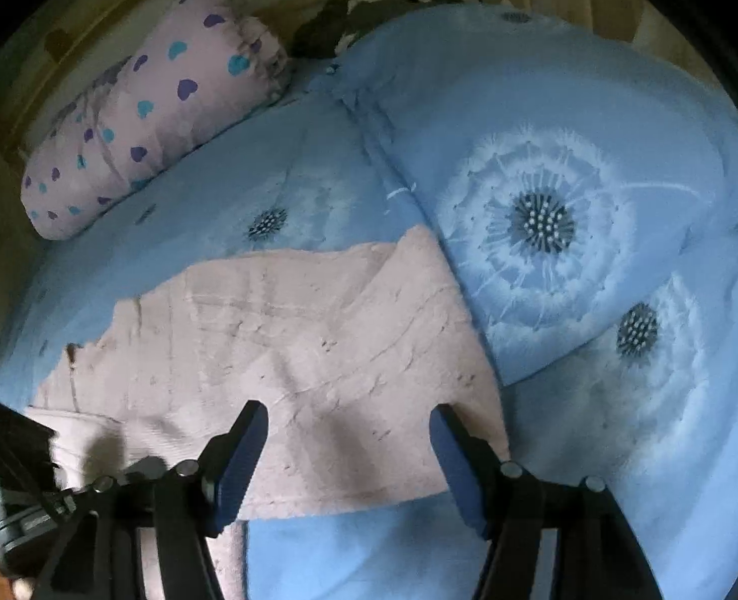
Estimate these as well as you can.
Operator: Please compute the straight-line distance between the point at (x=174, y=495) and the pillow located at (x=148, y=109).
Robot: 64.7 centimeters
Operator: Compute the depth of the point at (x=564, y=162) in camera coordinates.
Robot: 13.1 centimeters
